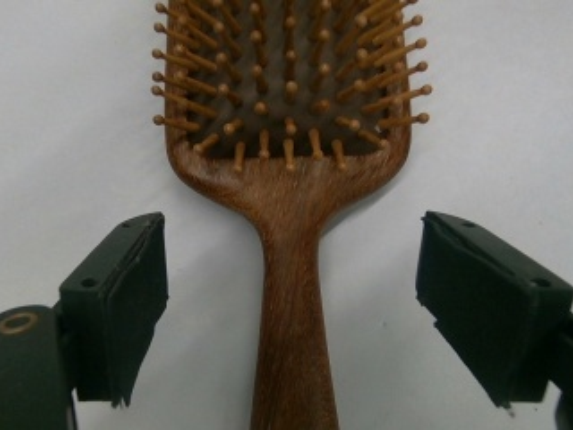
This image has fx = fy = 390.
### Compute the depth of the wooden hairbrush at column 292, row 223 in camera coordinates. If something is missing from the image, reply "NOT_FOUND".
The camera is 12.5 cm from the wooden hairbrush at column 292, row 223.

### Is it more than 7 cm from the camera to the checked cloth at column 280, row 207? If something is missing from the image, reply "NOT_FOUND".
NOT_FOUND

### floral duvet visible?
Nope

